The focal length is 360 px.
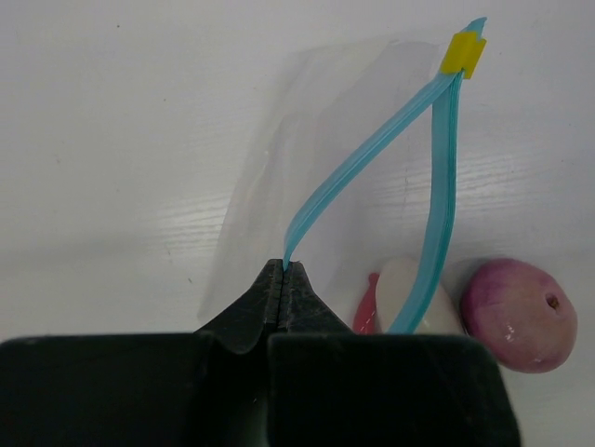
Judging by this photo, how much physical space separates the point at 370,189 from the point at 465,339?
26.2cm

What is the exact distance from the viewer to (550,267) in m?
0.281

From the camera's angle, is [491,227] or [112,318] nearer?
[491,227]

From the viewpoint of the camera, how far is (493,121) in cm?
28.0

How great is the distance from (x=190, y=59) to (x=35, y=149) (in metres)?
0.157

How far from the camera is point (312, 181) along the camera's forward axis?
0.965ft

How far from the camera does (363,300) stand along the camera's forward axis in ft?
0.958

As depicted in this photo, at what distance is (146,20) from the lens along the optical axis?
300mm

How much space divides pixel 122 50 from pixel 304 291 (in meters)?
0.299

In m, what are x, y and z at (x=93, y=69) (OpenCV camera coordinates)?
(-0.176, -0.135, 0.306)

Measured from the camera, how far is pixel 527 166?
0.916 ft

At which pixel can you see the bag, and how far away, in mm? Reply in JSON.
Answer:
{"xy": [279, 158], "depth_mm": 296}

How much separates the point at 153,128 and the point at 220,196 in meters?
0.080

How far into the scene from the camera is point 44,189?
0.314 metres

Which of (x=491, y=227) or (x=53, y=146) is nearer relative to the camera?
(x=491, y=227)

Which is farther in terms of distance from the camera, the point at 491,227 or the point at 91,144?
the point at 91,144

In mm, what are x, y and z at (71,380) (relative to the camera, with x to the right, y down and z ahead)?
(-20, 13, 32)

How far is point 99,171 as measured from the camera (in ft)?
1.016
